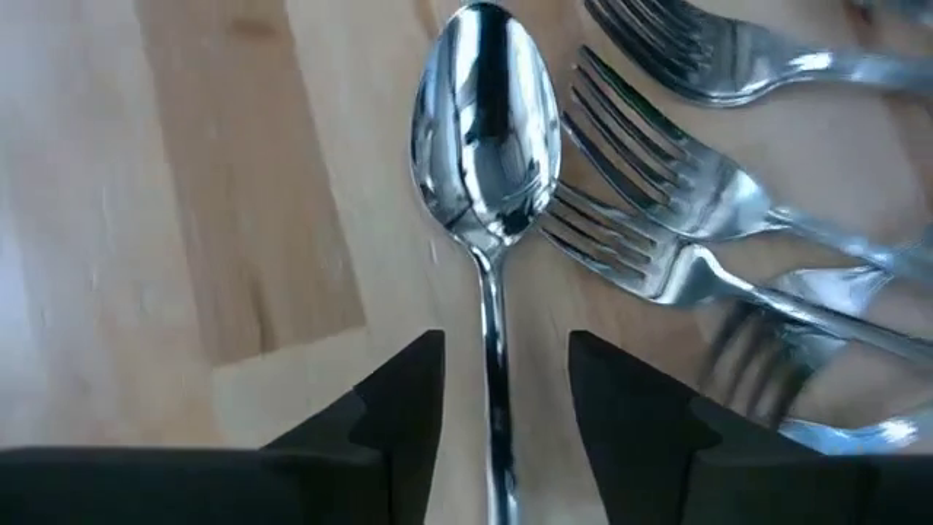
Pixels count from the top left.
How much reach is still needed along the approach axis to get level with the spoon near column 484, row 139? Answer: About 0.019m.
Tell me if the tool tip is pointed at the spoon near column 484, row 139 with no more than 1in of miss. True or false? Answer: False.
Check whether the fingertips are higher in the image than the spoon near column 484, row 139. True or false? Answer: False.
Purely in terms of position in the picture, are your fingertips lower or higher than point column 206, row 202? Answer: Lower.
